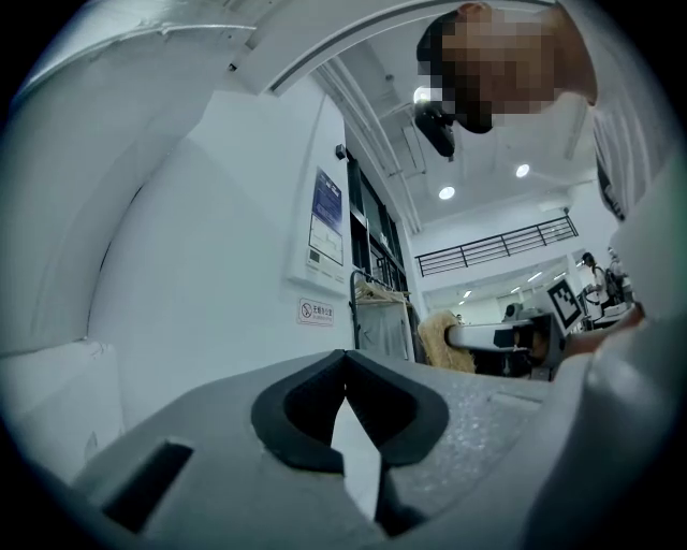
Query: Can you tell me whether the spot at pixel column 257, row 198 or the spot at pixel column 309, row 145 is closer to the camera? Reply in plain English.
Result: That would be the spot at pixel column 257, row 198.
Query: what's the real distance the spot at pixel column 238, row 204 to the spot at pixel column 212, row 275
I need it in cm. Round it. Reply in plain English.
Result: Looks like 28 cm.
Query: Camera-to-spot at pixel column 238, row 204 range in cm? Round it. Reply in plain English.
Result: Estimated at 51 cm.
